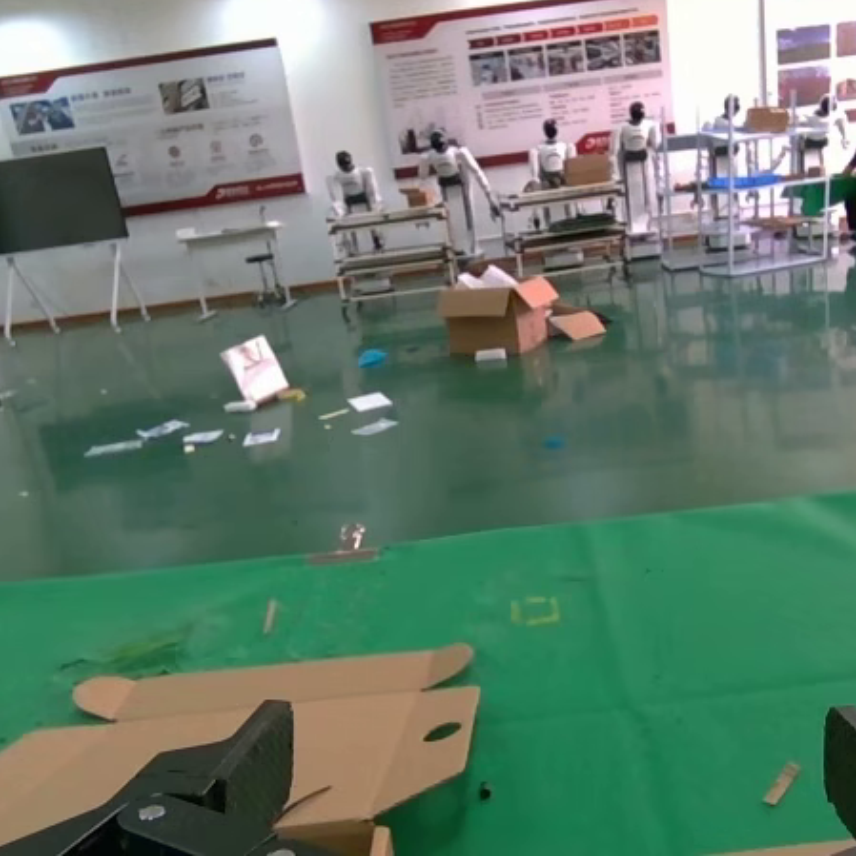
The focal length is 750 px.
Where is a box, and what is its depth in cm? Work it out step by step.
Position in the image: (487, 317)
Endpoints: (446, 325), (546, 313)
Size in the image = √((546 - 446)² + (325 - 313)²) = 101 px
Physical size ≈ 58.2 cm
Distance from the camera = focal length · physical size / size in the image = 750 · 58.2 / 101 = 432.2 cm
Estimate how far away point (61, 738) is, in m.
0.512
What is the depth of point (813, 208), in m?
5.325
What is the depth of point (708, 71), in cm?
514.5
